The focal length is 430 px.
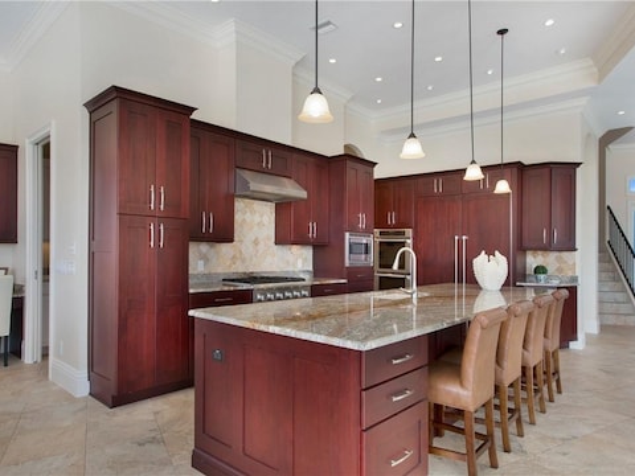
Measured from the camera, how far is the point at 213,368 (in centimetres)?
238

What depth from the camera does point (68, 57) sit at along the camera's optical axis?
3.97m

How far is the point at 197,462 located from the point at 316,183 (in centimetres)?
382

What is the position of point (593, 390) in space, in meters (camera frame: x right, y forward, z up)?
(2.59, 4.01, -1.44)

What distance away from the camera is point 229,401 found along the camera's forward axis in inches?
90.0

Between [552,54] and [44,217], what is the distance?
650 centimetres

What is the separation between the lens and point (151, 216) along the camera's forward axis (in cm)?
361

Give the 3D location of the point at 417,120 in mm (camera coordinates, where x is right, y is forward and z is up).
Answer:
(1673, 7156, 1962)

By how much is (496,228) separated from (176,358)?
4.66 meters

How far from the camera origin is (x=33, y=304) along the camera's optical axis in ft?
15.6

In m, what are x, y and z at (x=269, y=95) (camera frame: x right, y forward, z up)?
(-0.59, 5.21, 1.74)

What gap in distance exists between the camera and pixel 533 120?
21.1 feet

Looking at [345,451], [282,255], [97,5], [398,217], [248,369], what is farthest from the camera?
[398,217]

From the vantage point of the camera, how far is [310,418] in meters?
1.93

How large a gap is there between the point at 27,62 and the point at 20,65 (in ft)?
0.86

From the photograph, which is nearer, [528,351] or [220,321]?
[220,321]

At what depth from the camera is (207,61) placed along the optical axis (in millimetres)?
4848

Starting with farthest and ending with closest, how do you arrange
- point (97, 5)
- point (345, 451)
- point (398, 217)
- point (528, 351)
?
point (398, 217) → point (97, 5) → point (528, 351) → point (345, 451)

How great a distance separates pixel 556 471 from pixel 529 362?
2.50 ft

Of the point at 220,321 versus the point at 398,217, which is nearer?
the point at 220,321

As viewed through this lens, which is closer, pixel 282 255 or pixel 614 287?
pixel 282 255

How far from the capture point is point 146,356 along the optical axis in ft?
11.7

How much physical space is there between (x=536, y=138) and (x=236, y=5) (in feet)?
15.4
